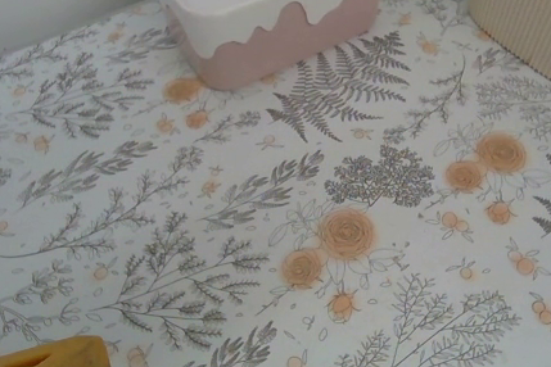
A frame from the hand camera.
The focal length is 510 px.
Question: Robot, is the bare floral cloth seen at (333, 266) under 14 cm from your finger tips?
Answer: No.

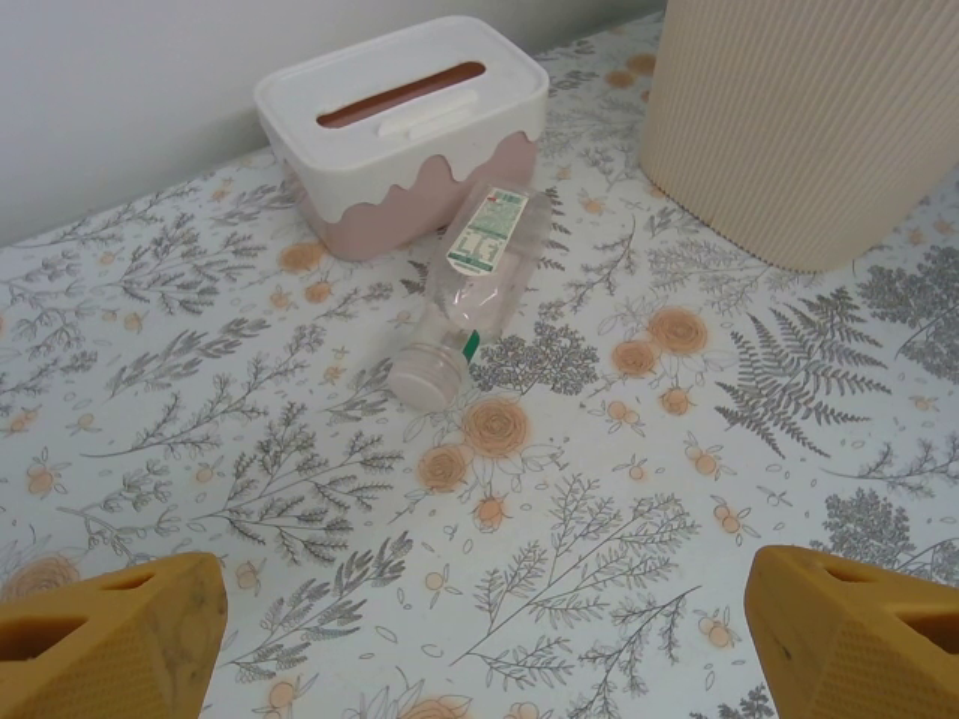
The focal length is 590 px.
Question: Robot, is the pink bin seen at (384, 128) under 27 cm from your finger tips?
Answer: No.

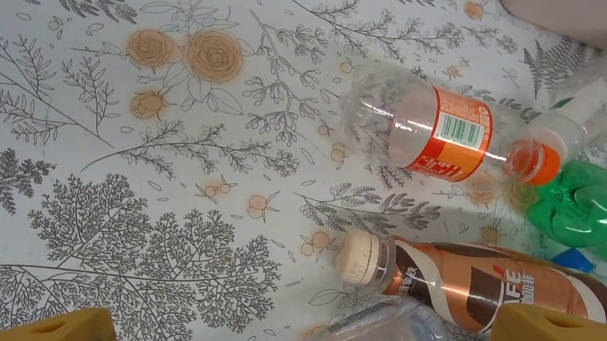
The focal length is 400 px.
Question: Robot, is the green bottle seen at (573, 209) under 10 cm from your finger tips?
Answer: No.

